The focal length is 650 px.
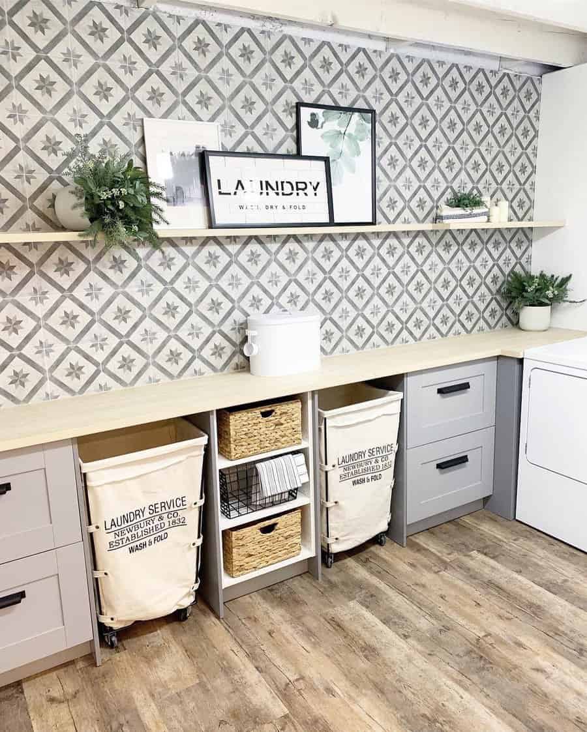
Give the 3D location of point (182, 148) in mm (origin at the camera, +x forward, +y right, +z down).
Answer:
(2594, -444, -868)

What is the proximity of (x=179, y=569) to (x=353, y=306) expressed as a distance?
1.49 meters

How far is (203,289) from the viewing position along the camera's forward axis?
9.03 ft

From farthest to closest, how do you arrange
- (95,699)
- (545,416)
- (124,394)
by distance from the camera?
(545,416), (124,394), (95,699)

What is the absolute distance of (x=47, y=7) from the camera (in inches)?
89.5

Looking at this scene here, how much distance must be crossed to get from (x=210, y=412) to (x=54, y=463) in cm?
56

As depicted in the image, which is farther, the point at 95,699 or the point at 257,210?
the point at 257,210

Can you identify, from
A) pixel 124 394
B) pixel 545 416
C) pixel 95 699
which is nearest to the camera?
pixel 95 699

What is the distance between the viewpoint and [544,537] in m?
3.06

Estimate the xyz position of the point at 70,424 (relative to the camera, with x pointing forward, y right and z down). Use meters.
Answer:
(2.13, -0.73, 0.19)

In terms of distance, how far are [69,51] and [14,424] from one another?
4.41 ft

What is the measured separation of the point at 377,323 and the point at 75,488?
5.71 feet

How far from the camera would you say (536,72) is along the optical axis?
3.66 meters

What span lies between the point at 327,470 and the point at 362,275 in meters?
1.04

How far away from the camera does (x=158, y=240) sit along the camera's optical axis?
7.98ft

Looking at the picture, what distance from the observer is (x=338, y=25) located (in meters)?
2.75

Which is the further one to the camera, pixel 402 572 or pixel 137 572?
pixel 402 572

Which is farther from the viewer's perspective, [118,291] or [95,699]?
[118,291]

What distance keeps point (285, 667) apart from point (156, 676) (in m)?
0.44

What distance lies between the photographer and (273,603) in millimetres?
2605

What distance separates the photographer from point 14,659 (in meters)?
2.09

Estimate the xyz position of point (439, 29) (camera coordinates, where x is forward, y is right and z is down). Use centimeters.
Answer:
(305, 68, -158)

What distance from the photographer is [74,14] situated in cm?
232
